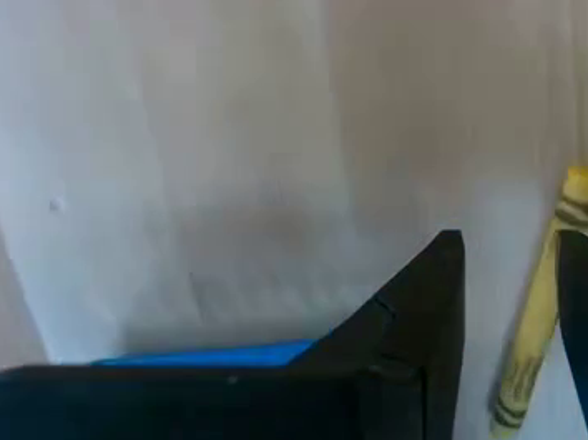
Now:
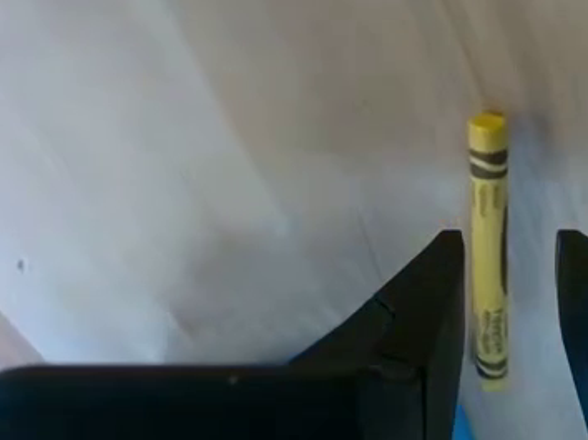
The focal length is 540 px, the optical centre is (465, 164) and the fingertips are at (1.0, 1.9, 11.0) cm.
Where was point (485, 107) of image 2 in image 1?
[581, 158]
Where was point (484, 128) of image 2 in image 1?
[581, 178]
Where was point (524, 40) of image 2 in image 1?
out of view
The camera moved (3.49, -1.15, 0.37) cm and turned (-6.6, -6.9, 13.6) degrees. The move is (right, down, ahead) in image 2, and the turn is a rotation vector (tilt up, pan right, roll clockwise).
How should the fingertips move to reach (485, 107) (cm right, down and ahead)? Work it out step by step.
In image 1: (581, 158)
Lens distortion: small
Corrected for the turn = (581, 158) rotated by (6.6, 6.9, -13.6) degrees = (640, 58)
Shift in x = 640 - 485 = 155 px
Pixels from centre = 640 - 465 = 175 px
Depth = (focal length * move right - pixels from centre * move ahead) / shift = (540 * 3.49 - 175 * 0.37) / 155 = (1884.6 - 64.75) / 155 = 1819.85 / 155 = 11.7 cm
Right of the camera = (x - centre x) * depth / focal length = (485 - 465) * 11.7 / 540 = 0.4 cm
Down from the camera = (y - centre y) * depth / focal length = (107 - 164) * 11.7 / 540 = -1.2 cm
From the fingertips = (right, down, depth) - fingertips = (0.4, -1.2, 11.7) - (1.0, 1.9, 11.0) = (-0.6, -3.1, 0.7) cm
If I closed now, would that point be between the fingertips? no
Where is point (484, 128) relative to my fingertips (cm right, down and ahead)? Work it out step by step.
In image 1: (581, 178)
Lens distortion: small
Corrected for the turn = (581, 178) rotated by (6.6, 6.9, -13.6) degrees = (644, 79)
Shift in x = 644 - 484 = 160 px
Pixels from centre = 644 - 465 = 179 px
Depth = (focal length * move right - pixels from centre * move ahead) / shift = (540 * 3.49 - 179 * 0.37) / 160 = (1884.6 - 66.23) / 160 = 1818.37 / 160 = 11.4 cm
Right of the camera = (x - centre x) * depth / focal length = (484 - 465) * 11.4 / 540 = 0.4 cm
Down from the camera = (y - centre y) * depth / focal length = (128 - 164) * 11.4 / 540 = -0.8 cm
From the fingertips = (right, down, depth) - fingertips = (0.4, -0.8, 11.4) - (1.0, 1.9, 11.0) = (-0.6, -2.7, 0.4) cm
If I closed now, would that point be between the fingertips? no
